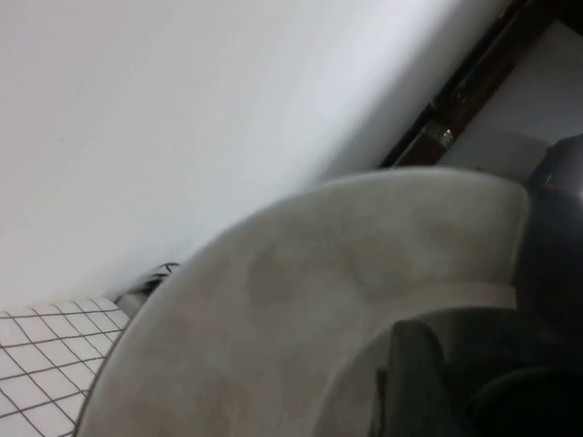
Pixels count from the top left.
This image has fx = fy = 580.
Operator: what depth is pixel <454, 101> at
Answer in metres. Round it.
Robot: Roughly 1.42 metres.
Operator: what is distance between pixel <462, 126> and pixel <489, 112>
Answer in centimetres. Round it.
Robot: 7 centimetres or so.
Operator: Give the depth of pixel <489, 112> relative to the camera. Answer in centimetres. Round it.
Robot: Maybe 141 centimetres.
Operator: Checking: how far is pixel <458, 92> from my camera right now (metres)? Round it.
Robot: Looks like 1.42 metres.
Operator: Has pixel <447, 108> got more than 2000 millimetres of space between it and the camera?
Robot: No
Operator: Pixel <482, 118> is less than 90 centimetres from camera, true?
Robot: No
